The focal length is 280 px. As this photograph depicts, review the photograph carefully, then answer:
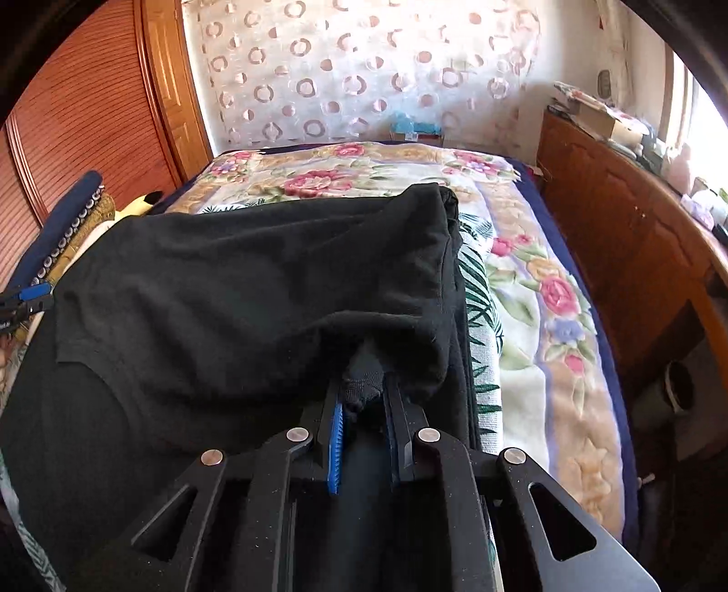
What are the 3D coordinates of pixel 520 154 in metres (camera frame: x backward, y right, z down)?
(-1.527, 1.101, -1.105)

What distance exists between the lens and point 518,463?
63mm

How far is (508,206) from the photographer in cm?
78.2

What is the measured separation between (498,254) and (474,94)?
1464mm

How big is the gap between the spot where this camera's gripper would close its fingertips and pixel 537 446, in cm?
35.2

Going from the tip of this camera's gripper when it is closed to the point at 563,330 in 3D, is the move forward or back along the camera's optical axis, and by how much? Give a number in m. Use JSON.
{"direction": "forward", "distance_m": 0.328}

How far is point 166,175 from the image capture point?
3.097 feet

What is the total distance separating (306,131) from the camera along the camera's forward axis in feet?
5.491

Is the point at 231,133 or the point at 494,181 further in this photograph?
the point at 231,133

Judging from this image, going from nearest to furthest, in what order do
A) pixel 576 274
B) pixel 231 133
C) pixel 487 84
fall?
pixel 576 274
pixel 487 84
pixel 231 133

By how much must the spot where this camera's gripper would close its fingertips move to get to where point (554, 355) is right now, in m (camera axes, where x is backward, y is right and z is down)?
(-0.295, 0.345, 0.036)

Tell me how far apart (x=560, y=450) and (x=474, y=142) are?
1.893 meters

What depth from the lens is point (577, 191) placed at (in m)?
1.056

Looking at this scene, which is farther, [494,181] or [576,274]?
[494,181]

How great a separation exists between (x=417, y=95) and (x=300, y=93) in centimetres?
76.1

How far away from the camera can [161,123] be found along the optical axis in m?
0.812

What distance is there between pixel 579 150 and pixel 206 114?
2422mm

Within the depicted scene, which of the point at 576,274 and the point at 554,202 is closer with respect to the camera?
the point at 576,274

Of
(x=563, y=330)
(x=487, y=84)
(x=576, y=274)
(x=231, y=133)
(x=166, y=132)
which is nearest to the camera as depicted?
(x=563, y=330)

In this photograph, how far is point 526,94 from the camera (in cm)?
119.0

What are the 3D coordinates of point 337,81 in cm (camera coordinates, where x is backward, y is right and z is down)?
(-137.5, -14.7, -147.9)

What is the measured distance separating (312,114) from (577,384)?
6.574 feet

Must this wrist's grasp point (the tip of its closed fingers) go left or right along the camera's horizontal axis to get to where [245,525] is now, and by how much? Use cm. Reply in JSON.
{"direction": "left", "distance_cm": 2.5}

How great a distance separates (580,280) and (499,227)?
0.268 meters

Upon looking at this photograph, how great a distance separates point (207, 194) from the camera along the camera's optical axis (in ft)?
2.901

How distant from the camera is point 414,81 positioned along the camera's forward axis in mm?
1325

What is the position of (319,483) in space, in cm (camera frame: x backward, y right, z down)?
(-6.5, -1.1, 4.4)
